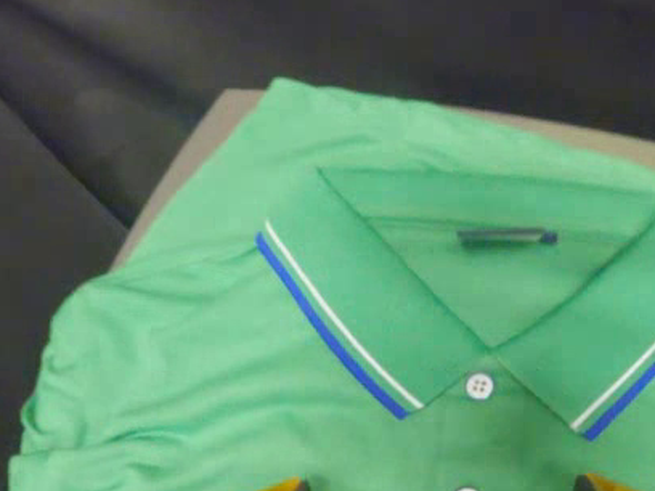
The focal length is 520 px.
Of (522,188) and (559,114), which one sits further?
(559,114)

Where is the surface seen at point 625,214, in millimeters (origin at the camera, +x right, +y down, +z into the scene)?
(105, -15, 163)

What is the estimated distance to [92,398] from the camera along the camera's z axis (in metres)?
0.18

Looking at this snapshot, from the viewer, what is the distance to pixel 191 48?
66.2 cm

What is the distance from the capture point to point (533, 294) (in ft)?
0.52

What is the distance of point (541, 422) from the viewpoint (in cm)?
13.9

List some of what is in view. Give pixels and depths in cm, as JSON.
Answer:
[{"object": "green shirt", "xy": [466, 408], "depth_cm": 14.8}]

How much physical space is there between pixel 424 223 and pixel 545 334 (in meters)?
0.06

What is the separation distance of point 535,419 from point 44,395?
0.649 feet

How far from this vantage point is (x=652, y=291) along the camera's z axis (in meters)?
0.14

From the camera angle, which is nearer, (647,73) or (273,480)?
(273,480)

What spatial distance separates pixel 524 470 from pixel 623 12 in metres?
0.52

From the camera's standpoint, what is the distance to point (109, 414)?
179mm

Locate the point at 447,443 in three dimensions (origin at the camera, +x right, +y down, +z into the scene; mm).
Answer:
(34, 69, 144)

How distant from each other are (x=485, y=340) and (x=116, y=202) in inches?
37.78

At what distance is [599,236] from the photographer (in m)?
0.16

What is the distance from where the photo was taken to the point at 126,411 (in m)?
0.18
